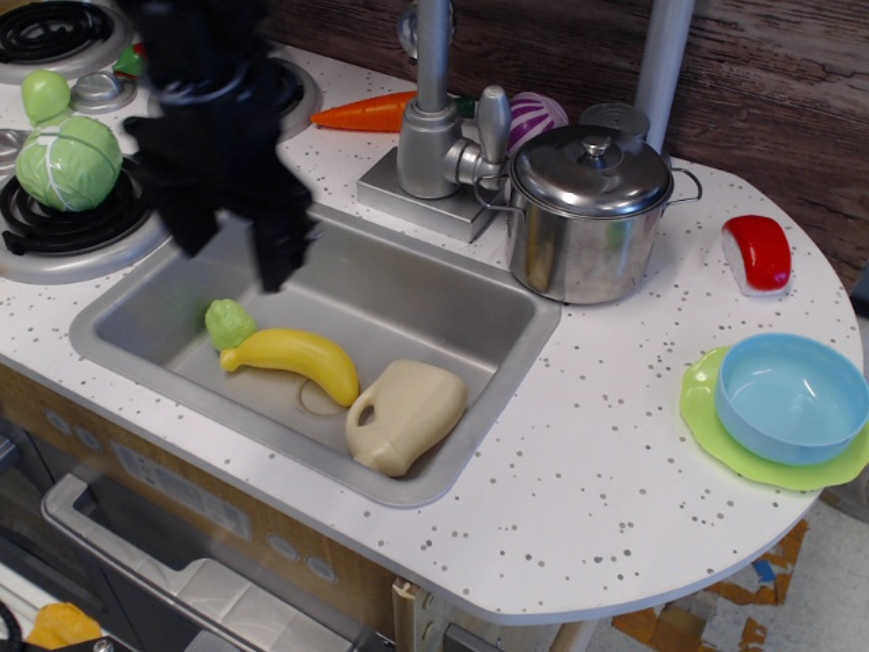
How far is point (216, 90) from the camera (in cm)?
32.2
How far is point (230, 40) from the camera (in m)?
0.314
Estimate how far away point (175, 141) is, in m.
0.355
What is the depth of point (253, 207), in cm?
37.2
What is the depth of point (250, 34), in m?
0.328
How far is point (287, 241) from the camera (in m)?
0.375
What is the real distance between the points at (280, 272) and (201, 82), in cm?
9.7
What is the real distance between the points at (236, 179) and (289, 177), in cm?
2.3
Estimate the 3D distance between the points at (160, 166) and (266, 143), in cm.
5.5
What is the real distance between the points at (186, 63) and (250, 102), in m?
0.040
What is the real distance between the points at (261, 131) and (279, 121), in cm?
1.3
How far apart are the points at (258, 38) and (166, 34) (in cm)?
5.0
